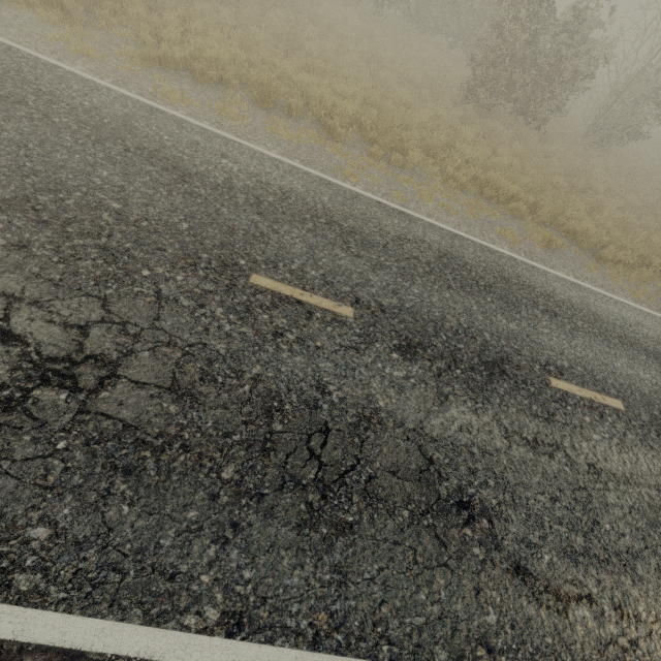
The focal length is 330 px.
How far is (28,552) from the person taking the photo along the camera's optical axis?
2416 mm

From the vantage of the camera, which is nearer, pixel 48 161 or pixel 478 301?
pixel 48 161

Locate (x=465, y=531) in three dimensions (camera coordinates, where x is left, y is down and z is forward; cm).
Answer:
(-144, 215, 354)

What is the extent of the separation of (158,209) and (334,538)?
4.68 meters

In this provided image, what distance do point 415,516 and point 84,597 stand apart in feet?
9.43

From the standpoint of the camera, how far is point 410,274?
19.0 ft

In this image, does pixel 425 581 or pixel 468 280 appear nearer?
pixel 425 581

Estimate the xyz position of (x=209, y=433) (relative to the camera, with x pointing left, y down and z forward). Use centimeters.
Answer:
(119, 101, 324)

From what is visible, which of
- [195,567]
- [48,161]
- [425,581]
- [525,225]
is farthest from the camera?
[525,225]

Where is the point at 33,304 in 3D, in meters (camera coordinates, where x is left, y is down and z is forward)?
(3.01, -0.27, 3.35)

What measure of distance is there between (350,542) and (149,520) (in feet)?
5.87

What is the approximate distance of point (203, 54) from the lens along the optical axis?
7699 mm

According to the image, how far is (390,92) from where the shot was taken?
12312mm

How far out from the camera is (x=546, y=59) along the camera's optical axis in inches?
531

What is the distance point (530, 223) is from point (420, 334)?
23.4 ft

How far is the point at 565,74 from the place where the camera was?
1353 cm

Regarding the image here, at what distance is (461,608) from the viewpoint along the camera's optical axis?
314 centimetres

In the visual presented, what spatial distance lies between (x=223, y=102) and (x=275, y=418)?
25.4ft

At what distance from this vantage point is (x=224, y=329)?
12.8ft

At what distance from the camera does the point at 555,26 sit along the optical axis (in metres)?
12.8

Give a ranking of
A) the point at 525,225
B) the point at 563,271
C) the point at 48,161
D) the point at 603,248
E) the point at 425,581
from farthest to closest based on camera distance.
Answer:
the point at 603,248 → the point at 525,225 → the point at 563,271 → the point at 48,161 → the point at 425,581

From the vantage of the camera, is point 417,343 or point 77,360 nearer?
point 77,360
